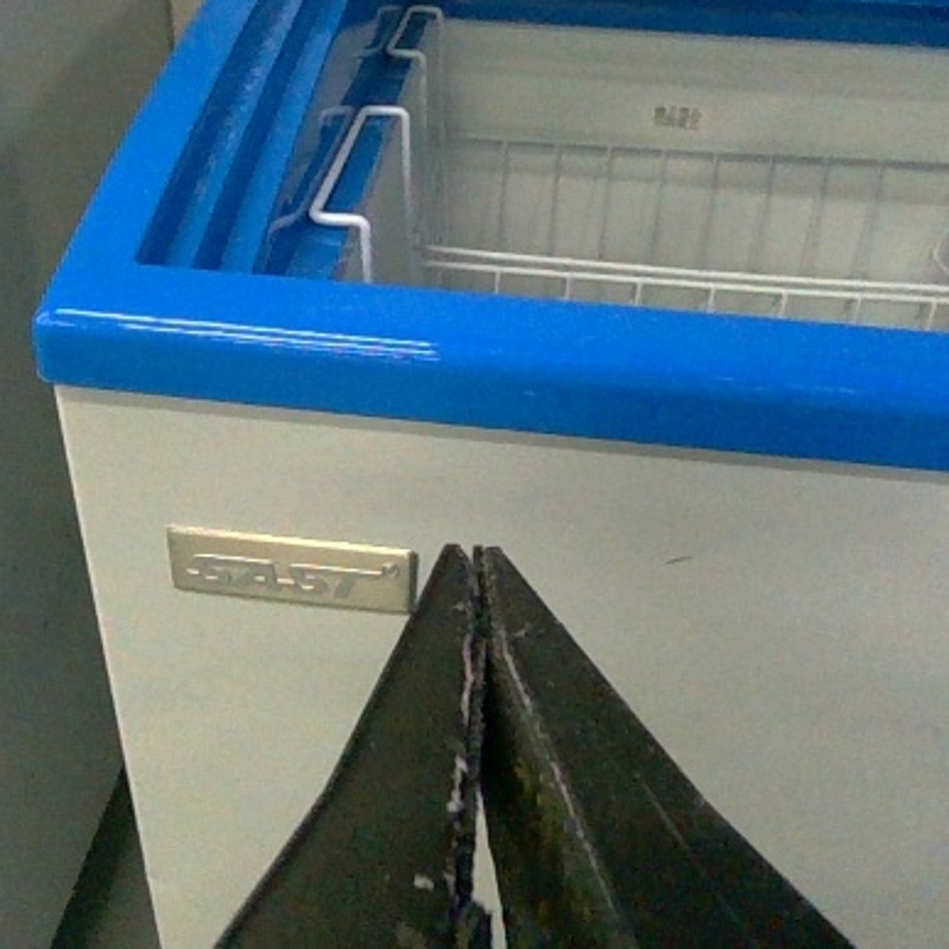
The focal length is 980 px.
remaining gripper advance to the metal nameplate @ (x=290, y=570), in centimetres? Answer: about 14.4 cm
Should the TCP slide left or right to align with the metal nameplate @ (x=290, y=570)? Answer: left
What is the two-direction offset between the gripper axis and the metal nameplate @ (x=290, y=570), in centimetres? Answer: left 3.5 cm, down 12.4 cm
